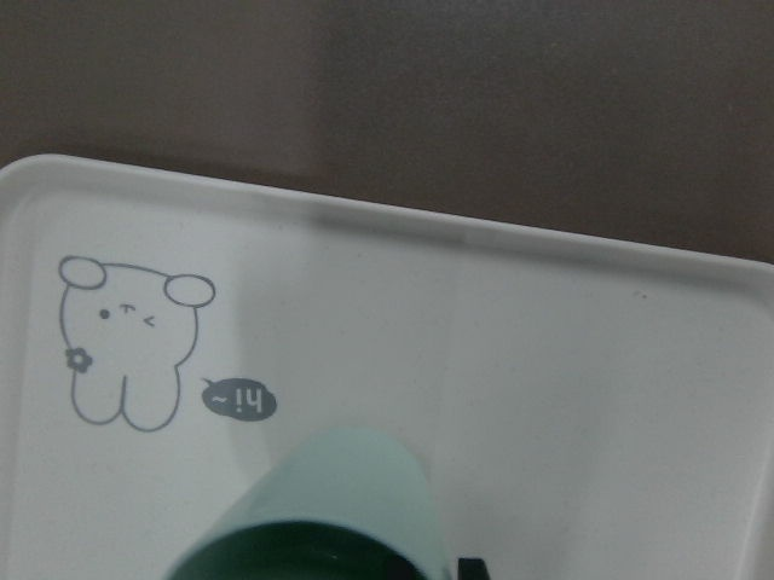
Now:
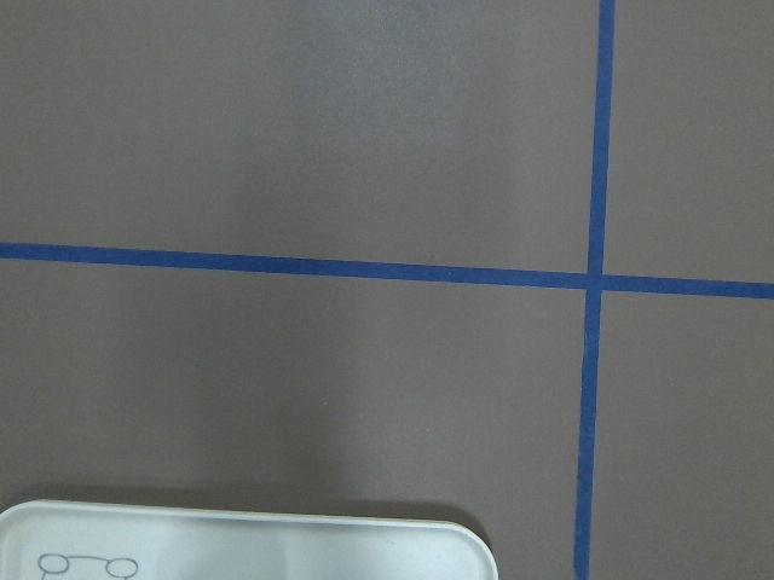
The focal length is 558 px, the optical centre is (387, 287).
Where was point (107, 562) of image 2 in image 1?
[165, 279]
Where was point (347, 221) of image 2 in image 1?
out of view
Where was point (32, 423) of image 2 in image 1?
[53, 43]
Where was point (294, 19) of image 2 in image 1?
out of view
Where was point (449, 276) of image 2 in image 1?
out of view
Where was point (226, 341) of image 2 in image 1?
out of view
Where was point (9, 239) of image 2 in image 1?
out of view
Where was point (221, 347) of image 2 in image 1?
out of view
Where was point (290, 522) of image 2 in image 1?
[469, 240]
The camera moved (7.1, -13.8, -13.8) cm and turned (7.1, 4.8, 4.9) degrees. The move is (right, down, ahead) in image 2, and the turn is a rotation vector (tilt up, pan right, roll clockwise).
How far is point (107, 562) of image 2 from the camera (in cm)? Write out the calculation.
In image 1: (165, 279)
Lens distortion: small
With the camera's turn undone = (165, 279) rotated by (-7.1, -4.8, -4.9) degrees = (110, 371)
Parallax in y = 371 - 562 = -191 px
Pixels from centre = 371 - 287 = 84 px
Depth = (focal length · move down - pixels from centre · move ahead) / parallax = (558 · (-13.8) - 84 · (-13.8)) / (-191) = (-7700.4 - (-1159.2)) / (-191) = -6541.2 / (-191) = 34.2 cm
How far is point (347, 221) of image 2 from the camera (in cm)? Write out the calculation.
In image 1: out of view, so can't triangulate
Depth ≈ 34.9 cm
